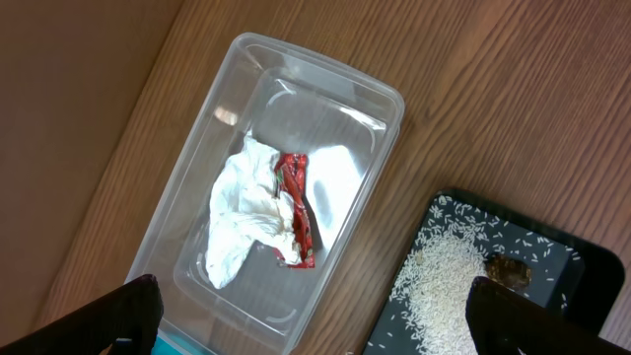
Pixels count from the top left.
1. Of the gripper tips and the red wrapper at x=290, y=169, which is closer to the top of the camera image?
The red wrapper at x=290, y=169.
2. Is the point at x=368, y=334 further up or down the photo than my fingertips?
Down.
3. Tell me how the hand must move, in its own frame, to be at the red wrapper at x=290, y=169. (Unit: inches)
Left 1.1 in, down 3.2 in and forward 11.2 in.
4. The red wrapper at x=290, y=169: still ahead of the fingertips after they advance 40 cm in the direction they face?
Nope.
